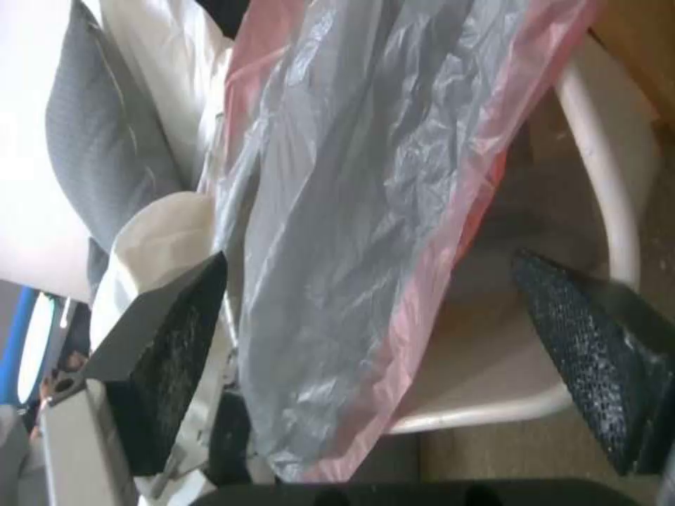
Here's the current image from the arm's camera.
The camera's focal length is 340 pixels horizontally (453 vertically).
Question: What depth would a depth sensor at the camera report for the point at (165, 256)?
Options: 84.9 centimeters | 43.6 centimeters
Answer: 43.6 centimeters

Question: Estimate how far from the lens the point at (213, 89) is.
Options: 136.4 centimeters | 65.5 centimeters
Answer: 65.5 centimeters

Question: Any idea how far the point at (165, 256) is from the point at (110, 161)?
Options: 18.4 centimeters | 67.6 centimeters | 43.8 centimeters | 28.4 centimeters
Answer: 28.4 centimeters

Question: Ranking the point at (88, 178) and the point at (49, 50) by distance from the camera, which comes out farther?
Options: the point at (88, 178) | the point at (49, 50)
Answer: the point at (49, 50)

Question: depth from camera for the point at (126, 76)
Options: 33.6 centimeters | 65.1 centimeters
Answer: 65.1 centimeters

